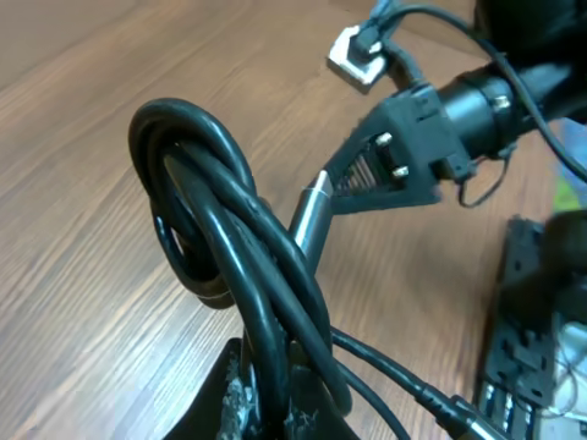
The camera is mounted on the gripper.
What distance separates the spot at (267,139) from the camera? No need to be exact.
It's about 592 mm away.
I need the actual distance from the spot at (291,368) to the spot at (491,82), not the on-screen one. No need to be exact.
That's roughly 236 mm.
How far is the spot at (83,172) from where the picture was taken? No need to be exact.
About 505 mm.
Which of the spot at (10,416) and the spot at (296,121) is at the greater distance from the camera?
I'd go with the spot at (296,121).
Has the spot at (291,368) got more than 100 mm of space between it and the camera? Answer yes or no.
no
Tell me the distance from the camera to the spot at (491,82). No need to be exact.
I'd say 248 mm.
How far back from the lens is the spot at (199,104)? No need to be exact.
The spot at (199,104) sits about 614 mm away.
